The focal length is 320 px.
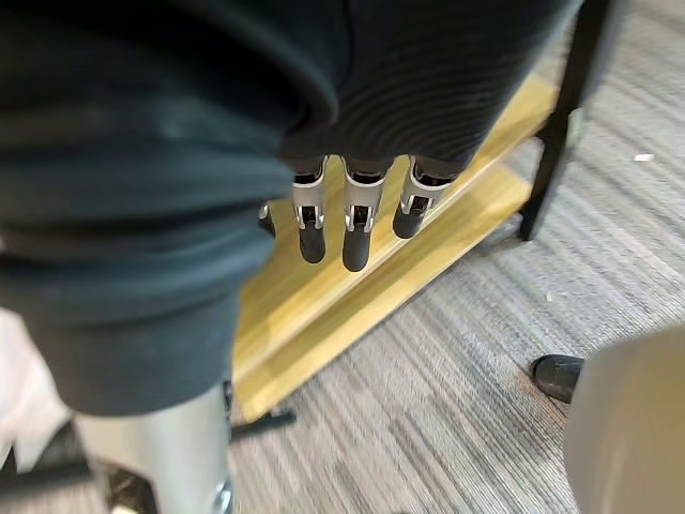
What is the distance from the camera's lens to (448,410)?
50.1 cm

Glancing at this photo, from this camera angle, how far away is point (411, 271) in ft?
1.567

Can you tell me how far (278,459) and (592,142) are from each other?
0.754 metres

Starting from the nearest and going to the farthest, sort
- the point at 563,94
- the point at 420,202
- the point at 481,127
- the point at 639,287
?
the point at 481,127 < the point at 420,202 < the point at 563,94 < the point at 639,287

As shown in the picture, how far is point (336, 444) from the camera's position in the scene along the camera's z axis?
0.552 meters

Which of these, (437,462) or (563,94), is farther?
(437,462)

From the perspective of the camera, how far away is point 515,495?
1.471 feet

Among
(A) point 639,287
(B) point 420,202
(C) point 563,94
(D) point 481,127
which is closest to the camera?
(D) point 481,127

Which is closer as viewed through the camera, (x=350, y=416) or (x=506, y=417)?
(x=506, y=417)

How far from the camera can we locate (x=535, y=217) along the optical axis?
0.445 meters

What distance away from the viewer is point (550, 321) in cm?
47.8

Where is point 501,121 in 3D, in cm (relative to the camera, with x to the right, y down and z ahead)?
(14.2, -12.5, 27.4)

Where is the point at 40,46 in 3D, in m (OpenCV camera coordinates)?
(-0.030, -0.023, 0.032)

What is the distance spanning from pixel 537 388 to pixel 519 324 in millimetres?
92

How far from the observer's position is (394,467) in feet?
1.676

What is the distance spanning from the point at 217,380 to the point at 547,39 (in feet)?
0.276

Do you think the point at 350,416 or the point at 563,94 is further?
the point at 350,416

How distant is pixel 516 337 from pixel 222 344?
0.529m

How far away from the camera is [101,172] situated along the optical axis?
4.0cm

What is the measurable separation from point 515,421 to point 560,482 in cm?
8.9

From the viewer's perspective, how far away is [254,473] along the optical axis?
1.956 ft

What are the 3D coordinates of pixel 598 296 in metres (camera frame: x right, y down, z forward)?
(0.381, 0.040, 0.462)

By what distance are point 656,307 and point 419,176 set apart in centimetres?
51.7
